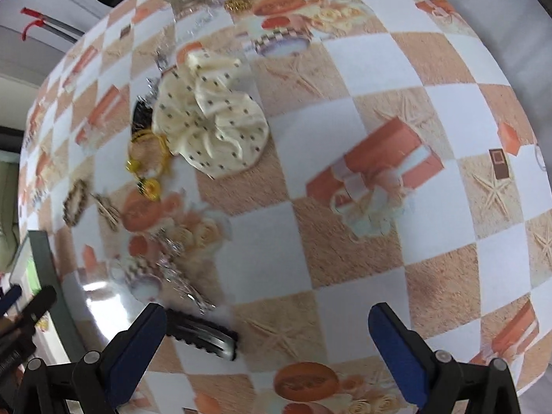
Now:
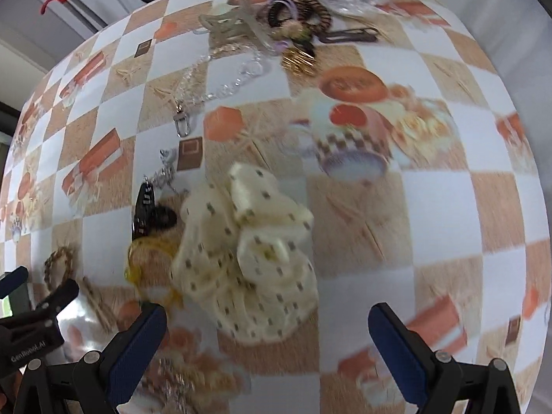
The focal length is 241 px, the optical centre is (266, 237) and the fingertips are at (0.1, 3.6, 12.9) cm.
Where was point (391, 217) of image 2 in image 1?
[321, 68]
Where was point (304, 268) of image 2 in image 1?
[247, 98]
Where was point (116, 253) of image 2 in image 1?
[120, 161]
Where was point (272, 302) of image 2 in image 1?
[230, 132]
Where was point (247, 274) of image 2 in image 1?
[205, 108]
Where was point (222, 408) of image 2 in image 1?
[210, 267]
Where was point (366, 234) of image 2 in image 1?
[301, 82]
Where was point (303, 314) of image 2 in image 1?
[259, 142]
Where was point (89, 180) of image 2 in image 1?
[97, 124]
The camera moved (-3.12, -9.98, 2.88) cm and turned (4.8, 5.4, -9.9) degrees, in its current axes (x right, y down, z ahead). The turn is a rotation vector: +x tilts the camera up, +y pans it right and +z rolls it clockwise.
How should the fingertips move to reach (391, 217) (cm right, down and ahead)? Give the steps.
In image 1: (321, 68)
Lens distortion: too large to triangulate
Estimated depth ≈ 13.9 cm
Right of the camera ≈ 8.0 cm
Down from the camera ≈ -1.3 cm
Offset = (right, down, depth) - fingertips = (8.0, -1.3, 13.9) - (0.1, 3.6, 12.9) = (7.9, -4.9, 1.0) cm
Would closing now pinch that exact spot? no
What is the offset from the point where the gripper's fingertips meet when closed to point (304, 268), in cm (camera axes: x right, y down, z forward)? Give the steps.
In image 1: (247, 98)
Lens distortion: too large to triangulate
Estimated depth ≈ 12.2 cm
Right of the camera = (x - centre x) * depth / focal length = (304 - 266) * 12.2 / 241 = 1.9 cm
Down from the camera = (y - centre y) * depth / focal length = (268 - 237) * 12.2 / 241 = 1.6 cm
Offset = (right, down, depth) - fingertips = (1.9, 1.6, 12.2) - (0.1, 3.6, 12.9) = (1.8, -2.0, -0.7) cm
Would closing now pinch that exact spot? no
